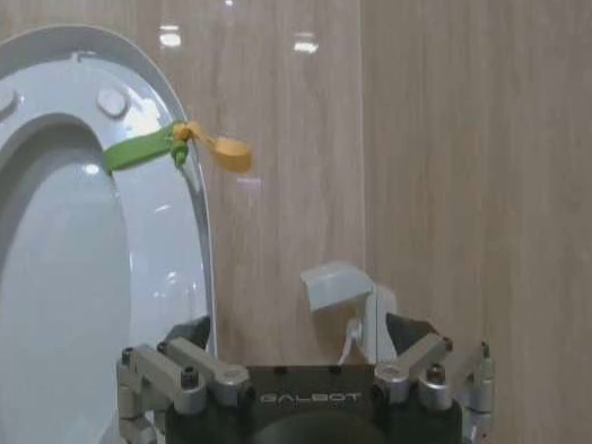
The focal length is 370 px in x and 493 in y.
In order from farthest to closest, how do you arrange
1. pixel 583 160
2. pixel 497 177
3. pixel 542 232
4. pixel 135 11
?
pixel 135 11 → pixel 497 177 → pixel 542 232 → pixel 583 160

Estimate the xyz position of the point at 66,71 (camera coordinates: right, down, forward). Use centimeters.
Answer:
(-27.3, -13.4, 42.3)

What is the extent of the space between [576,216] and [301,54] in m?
0.513

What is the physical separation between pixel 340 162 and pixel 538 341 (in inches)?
16.11

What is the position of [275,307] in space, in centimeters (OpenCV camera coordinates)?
(-3.7, 11.6, 66.0)

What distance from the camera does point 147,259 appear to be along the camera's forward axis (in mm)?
371

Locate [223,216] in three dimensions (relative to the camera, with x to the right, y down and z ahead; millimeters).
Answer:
(-132, -8, 664)

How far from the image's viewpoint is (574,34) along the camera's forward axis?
0.303m

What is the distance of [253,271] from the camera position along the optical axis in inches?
26.04

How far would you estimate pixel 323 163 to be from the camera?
2.265 ft

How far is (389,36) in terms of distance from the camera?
65.8cm

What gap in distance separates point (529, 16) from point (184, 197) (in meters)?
0.367

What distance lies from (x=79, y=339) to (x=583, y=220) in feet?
1.611

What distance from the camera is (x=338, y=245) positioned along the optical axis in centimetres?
68.1

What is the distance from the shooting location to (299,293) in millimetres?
666

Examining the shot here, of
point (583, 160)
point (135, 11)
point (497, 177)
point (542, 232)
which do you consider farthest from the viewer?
point (135, 11)

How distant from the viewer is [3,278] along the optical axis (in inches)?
15.60

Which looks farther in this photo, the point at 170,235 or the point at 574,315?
the point at 170,235

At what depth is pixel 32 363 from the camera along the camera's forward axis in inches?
15.26

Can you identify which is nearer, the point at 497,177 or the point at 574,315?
the point at 574,315

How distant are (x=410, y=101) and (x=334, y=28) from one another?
0.703ft

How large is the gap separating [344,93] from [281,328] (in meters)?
0.353

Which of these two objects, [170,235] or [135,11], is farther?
[135,11]
